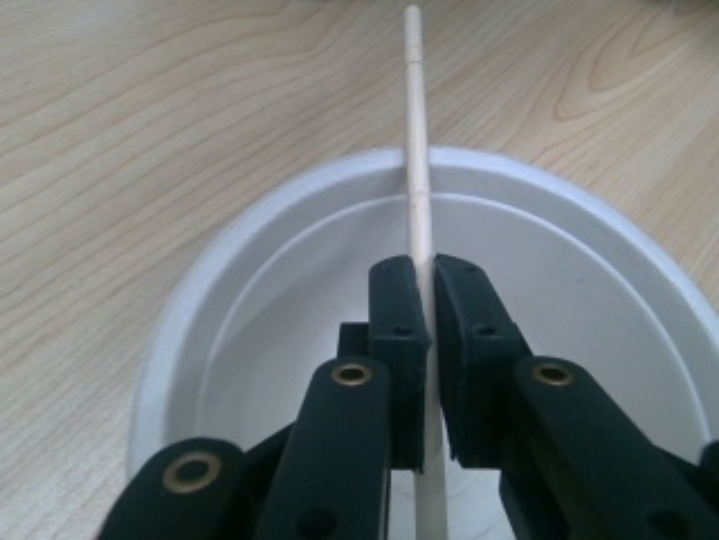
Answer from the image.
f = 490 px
Tell me which of pixel (522, 129) and pixel (257, 277) is more distant from the lens. Use a full sentence.
Depth comparison of pixel (522, 129) and pixel (257, 277): the farther is pixel (522, 129).

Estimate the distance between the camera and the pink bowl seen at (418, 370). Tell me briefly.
I don't see a pink bowl.

Tell me how far into the scene the white bowl seen at (266, 280) sits, measured from the camera. Use a full sentence.
Seen from the camera, the white bowl seen at (266, 280) lies at a depth of 11.6cm.

